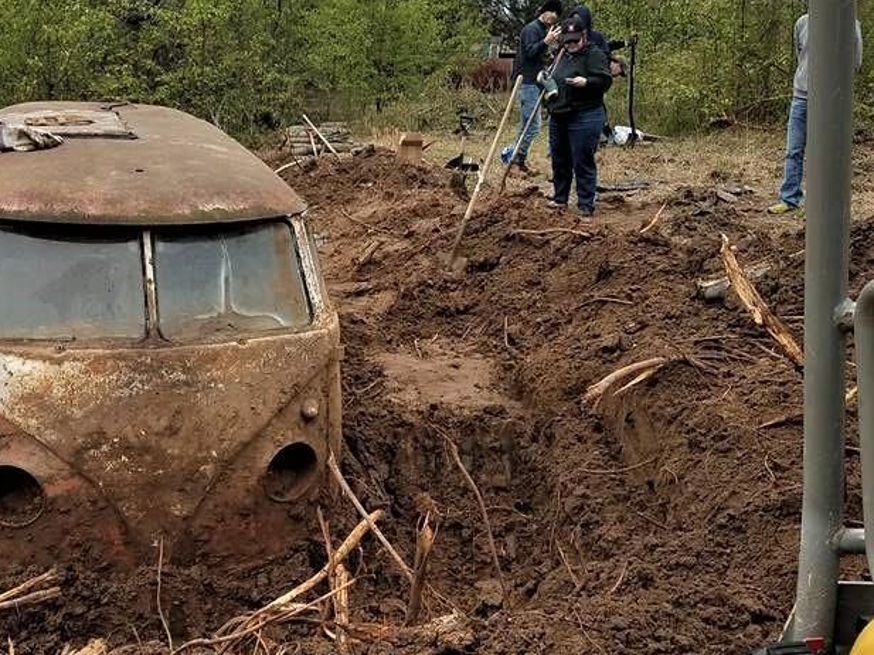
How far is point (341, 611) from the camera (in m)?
4.145
